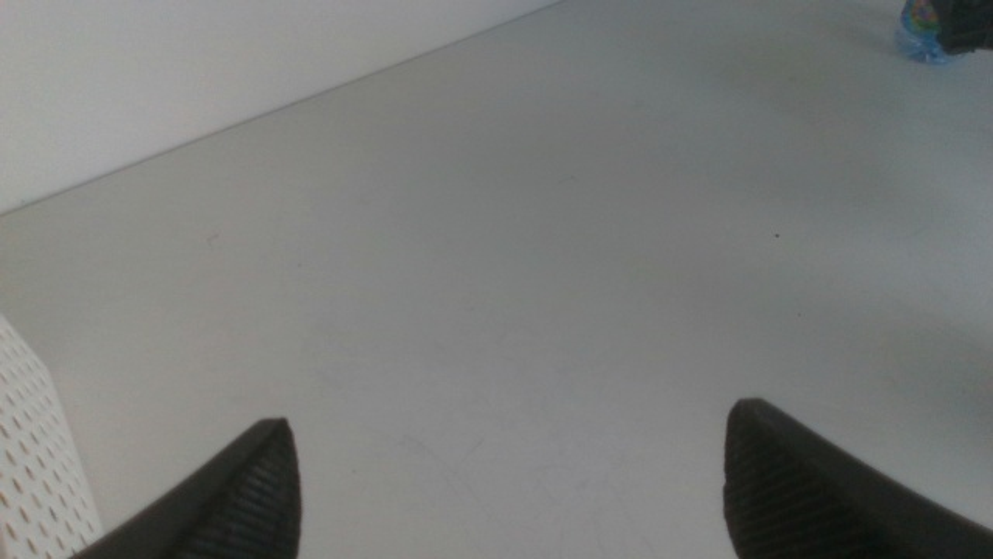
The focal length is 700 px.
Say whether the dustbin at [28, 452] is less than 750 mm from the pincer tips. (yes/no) Yes.
